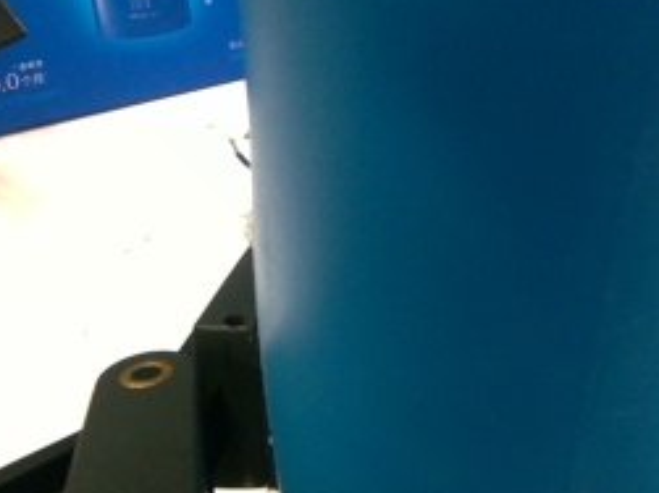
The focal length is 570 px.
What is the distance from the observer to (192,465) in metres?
0.063

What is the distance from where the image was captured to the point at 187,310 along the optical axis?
0.210 meters

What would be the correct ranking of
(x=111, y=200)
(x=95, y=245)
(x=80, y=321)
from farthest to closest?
(x=111, y=200) > (x=95, y=245) > (x=80, y=321)

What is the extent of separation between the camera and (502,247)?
0.144 feet

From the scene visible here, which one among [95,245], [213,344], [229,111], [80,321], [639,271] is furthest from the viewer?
[229,111]

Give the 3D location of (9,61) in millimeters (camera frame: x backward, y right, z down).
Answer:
(-369, -194, -114)

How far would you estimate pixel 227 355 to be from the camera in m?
0.085

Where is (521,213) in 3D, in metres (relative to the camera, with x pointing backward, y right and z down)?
(-0.043, 0.015, -0.003)

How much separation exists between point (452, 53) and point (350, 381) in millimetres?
32

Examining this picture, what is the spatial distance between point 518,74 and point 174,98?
43.6cm

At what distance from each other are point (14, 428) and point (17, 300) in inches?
2.68

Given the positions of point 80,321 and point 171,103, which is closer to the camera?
point 80,321

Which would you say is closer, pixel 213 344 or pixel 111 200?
pixel 213 344

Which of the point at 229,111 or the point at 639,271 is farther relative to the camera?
the point at 229,111

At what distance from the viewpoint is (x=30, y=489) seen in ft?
0.248

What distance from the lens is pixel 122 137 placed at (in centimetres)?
37.1

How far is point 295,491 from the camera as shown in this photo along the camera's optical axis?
0.070 metres

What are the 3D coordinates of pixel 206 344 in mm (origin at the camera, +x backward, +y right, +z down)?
(-86, -18, 14)

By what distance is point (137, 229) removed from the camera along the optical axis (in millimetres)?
265

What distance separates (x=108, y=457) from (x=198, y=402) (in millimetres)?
13

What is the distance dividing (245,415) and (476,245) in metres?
0.054

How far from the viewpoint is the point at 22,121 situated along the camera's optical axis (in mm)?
387

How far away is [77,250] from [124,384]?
190mm
